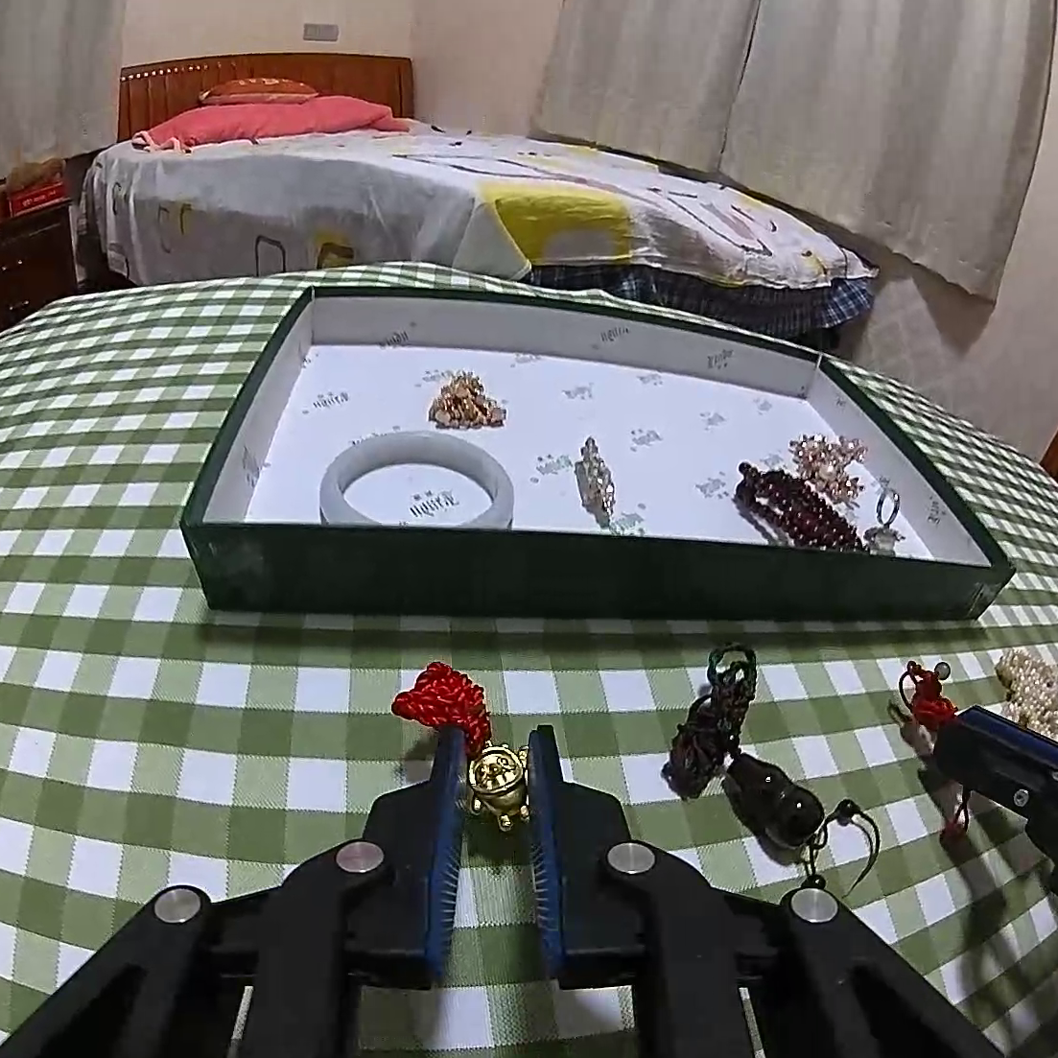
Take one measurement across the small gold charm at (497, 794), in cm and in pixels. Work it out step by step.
Real size ≈ 1.9 cm
Endpoints: (497, 744), (498, 826)
Size in the image = √((498 − 497)² + (826 − 744)²) = 82 px
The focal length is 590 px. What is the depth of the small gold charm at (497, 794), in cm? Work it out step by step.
Depth = focal length × real size ÷ size in the image = 590 × 1.9 ÷ 82 = 13.7 cm
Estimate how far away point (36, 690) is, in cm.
13.6
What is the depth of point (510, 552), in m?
0.159
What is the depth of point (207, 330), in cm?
31.5
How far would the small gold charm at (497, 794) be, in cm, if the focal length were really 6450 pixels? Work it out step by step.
Depth = focal length × real size ÷ size in the image = 6450 × 1.9 ÷ 82 = 149.5 cm
